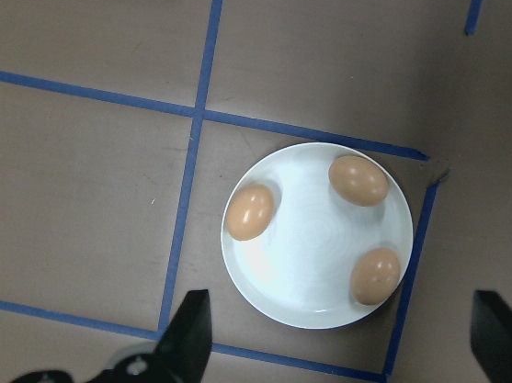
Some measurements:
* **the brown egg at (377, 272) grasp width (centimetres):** 4.8
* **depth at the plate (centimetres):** 45.9
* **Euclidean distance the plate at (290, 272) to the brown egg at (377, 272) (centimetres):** 9.3
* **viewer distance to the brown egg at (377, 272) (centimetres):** 42.7
